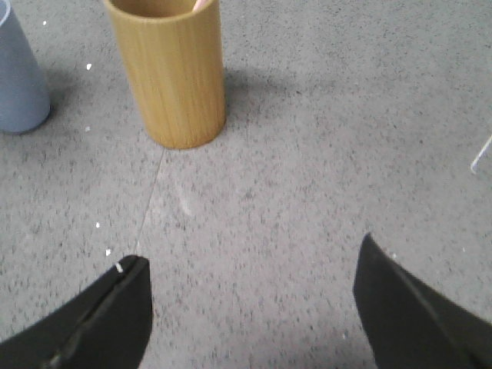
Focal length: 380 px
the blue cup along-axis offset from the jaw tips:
242 millimetres
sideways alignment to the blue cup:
198 millimetres to the left
